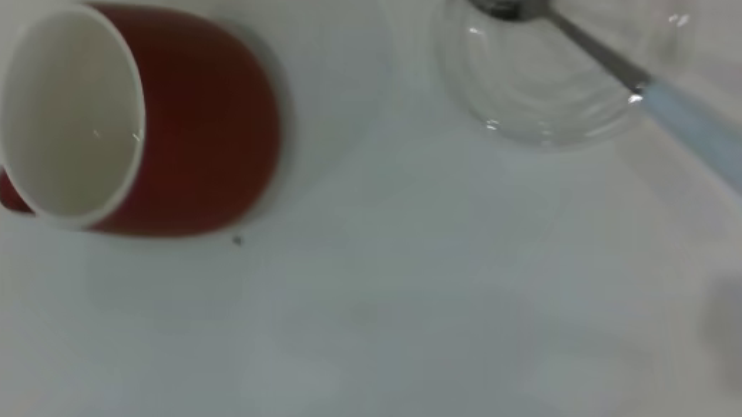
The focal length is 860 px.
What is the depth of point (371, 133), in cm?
35.4
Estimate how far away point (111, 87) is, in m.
0.332
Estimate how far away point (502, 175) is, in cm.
32.5
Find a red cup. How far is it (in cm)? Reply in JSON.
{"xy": [141, 120], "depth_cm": 30.4}
